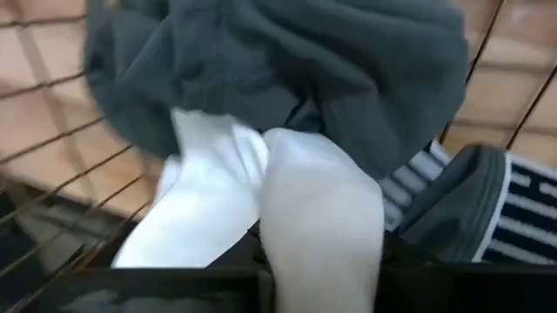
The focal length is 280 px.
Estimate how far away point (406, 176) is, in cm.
12.0
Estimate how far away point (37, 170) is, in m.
0.235
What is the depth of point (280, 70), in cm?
9.3
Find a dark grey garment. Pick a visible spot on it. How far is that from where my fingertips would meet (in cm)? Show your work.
Where the fingertips would meet: pixel (311, 205), depth ≈ 10.9 cm
Dark grey garment: pixel (343, 69), depth ≈ 8.8 cm
Ahead = object depth − fingertip depth = 8.8 − 10.9 = -2.1 cm
Right of the fingertips ≈ 0.8 cm
Down from the fingertips ≈ -4.6 cm
Distance = √(ahead² + right² + down²) = √((-2.1)² + 0.8² + (-4.6)²) = 5.1 cm
